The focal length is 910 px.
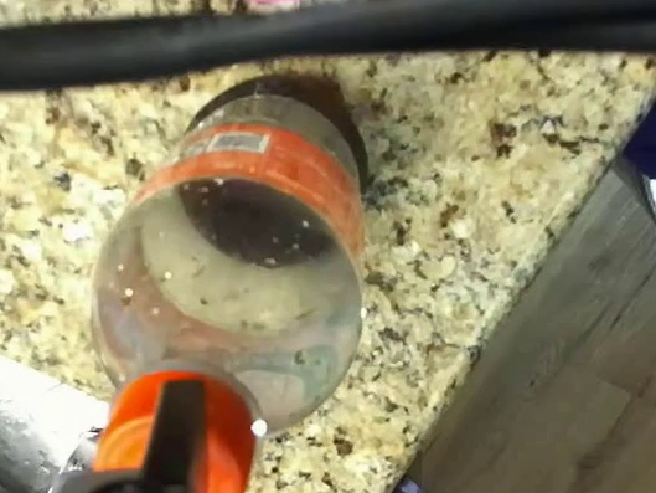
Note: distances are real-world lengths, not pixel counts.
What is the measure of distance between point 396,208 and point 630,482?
1197mm

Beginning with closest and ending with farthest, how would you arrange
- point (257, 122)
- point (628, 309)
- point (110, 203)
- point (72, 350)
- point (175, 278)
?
1. point (175, 278)
2. point (257, 122)
3. point (110, 203)
4. point (72, 350)
5. point (628, 309)

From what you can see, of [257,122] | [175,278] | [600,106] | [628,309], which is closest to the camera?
[175,278]

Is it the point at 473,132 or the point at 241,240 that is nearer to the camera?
the point at 241,240

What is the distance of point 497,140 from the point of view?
0.369m

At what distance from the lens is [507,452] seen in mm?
1416

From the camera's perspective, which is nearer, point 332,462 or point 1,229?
point 1,229

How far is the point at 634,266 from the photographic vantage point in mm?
1298

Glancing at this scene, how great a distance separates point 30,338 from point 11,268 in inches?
1.36

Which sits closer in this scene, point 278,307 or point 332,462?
point 278,307

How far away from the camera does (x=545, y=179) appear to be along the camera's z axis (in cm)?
37.3

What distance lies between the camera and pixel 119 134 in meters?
0.375

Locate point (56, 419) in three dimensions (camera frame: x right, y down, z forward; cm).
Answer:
(-18.3, 11.6, 59.8)

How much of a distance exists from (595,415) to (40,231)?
1.154 metres

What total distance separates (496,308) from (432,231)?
46mm

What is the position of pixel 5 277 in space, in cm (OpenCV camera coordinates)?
(-14.4, 1.4, 40.1)

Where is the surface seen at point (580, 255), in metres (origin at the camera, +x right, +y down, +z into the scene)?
(0.354, 0.014, 1.300)

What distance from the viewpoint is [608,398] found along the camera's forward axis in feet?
4.500

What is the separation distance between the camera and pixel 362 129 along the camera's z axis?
370 mm

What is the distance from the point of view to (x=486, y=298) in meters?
0.393

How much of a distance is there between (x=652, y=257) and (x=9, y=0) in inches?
43.41

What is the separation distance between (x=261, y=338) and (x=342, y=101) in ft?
0.544

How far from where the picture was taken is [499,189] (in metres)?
0.376
